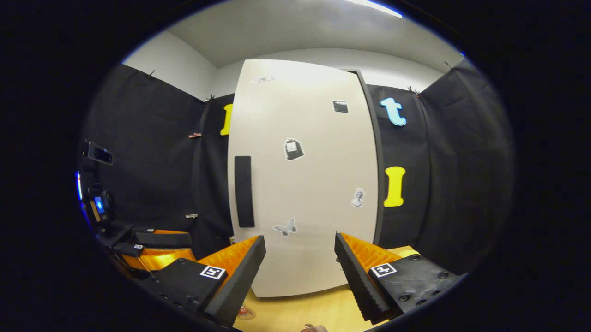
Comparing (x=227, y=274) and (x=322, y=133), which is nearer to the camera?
(x=227, y=274)

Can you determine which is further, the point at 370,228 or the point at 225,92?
the point at 225,92

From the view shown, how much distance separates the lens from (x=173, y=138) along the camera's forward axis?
0.807 m

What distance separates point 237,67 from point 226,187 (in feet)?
5.181

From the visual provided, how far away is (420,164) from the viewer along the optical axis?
2.604ft

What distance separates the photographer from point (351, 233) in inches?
13.66

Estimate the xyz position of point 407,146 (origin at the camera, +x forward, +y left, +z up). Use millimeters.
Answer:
(819, -788, 185)

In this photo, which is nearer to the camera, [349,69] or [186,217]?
[349,69]

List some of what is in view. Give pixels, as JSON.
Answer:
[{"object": "door", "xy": [304, 184]}]

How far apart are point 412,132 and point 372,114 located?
804mm

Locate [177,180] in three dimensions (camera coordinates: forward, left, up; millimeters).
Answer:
(834, 877, -97)

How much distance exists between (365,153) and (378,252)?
0.314 m

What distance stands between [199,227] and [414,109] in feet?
6.708

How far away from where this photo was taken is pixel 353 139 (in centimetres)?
35.7

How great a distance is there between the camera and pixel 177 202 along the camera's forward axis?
80.2 cm

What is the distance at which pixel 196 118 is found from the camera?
1.017 meters

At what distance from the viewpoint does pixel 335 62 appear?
3.407 feet

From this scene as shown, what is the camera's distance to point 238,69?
1.245 m
